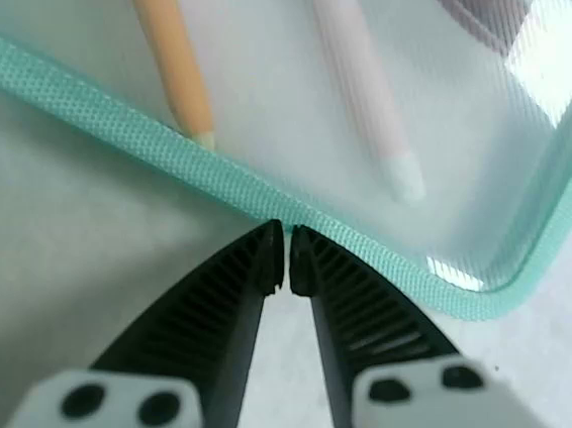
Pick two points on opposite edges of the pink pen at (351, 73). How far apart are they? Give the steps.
Actual size ≈ 1.8 cm
Edge pixels: (336, 79), (380, 63)
Size in the image = √((380 - 336)² + (79 - 63)²) = 47 px
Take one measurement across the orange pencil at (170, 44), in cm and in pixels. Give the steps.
Actual size ≈ 1.2 cm
Edge pixels: (151, 50), (188, 39)
Size in the image = √((188 - 151)² + (50 - 39)²) = 39 px
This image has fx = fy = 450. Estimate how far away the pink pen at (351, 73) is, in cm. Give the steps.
Depth = focal length × actual size / size in the image = 450 × 1.8 / 47 = 17.2 cm
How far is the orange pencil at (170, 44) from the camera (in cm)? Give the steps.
Depth = focal length × actual size / size in the image = 450 × 1.2 / 39 = 13.8 cm
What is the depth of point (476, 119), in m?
0.18
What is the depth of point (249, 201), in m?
0.15
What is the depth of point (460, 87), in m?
0.18
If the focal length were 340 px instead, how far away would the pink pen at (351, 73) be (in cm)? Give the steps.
Depth = focal length × actual size / size in the image = 340 × 1.8 / 47 = 13.0 cm
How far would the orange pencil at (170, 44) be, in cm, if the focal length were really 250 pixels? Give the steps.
Depth = focal length × actual size / size in the image = 250 × 1.2 / 39 = 7.7 cm
